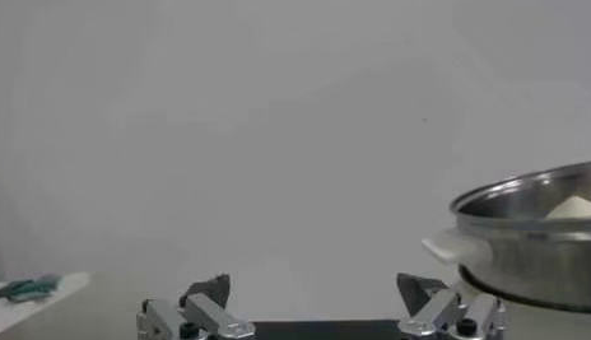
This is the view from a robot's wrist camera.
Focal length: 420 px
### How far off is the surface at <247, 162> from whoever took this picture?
28.1 inches.

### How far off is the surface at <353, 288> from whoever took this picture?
28.2 inches.

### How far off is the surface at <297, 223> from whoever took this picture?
28.1 inches.

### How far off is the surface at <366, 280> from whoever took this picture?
28.1 inches.

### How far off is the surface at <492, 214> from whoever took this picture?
19.9 inches.

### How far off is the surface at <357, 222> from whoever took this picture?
27.9 inches.

